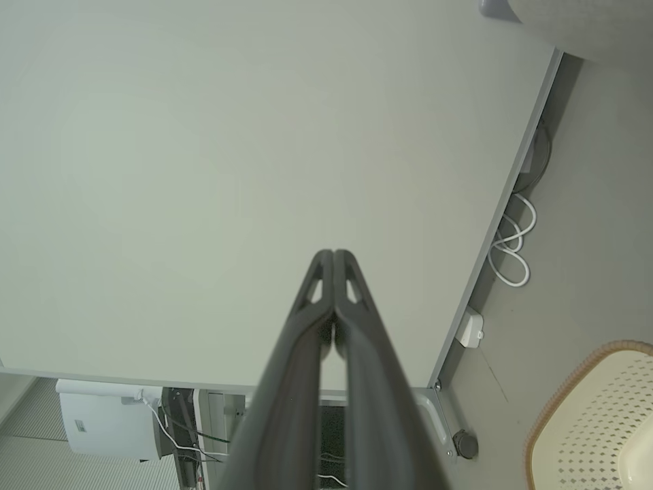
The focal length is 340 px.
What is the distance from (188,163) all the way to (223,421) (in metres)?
0.935

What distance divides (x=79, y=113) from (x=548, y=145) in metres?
0.896

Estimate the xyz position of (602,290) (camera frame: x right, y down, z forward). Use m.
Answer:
(0.450, 0.075, 0.516)

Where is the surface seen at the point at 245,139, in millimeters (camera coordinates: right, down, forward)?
(-149, -193, 611)

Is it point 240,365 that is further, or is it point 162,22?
point 240,365

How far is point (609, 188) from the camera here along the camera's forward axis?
51.7 cm

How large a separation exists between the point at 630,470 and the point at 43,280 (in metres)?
1.124

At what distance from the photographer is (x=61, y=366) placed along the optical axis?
0.857m

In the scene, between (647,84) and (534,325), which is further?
(534,325)

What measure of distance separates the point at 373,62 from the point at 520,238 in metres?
0.491

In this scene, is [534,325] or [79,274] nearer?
[534,325]

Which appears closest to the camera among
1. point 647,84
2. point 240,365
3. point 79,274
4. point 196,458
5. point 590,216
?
point 647,84

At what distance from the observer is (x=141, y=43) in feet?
1.744

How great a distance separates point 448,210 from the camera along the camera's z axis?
2.291 feet

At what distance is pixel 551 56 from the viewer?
56.7 cm

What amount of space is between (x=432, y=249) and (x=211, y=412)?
93.6 centimetres

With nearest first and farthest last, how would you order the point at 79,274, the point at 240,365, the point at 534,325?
1. the point at 534,325
2. the point at 79,274
3. the point at 240,365

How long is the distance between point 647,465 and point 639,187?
1.281ft

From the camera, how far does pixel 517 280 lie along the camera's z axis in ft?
2.380

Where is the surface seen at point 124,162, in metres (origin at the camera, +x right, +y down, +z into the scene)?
(-0.378, -0.153, 0.623)

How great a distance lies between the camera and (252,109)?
58.8cm

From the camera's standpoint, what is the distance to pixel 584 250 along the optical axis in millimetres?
557

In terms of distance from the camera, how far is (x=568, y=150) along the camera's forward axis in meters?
0.609
